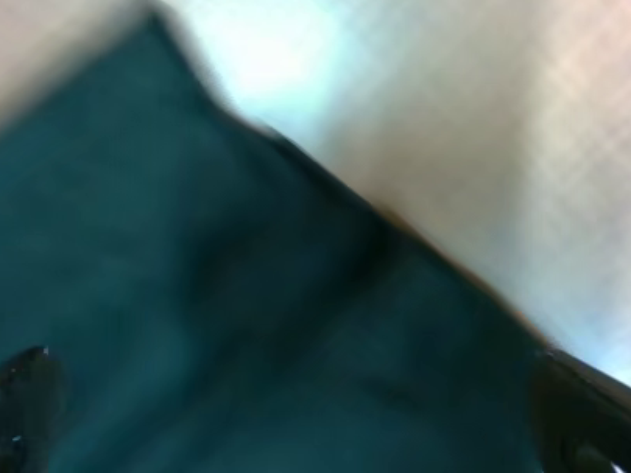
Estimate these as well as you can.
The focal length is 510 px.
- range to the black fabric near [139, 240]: 195 mm
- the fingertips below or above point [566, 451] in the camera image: Above
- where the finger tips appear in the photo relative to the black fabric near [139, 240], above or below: Below
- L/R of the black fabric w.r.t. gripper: Left
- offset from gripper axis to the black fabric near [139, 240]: 60 mm left, then 27 mm down
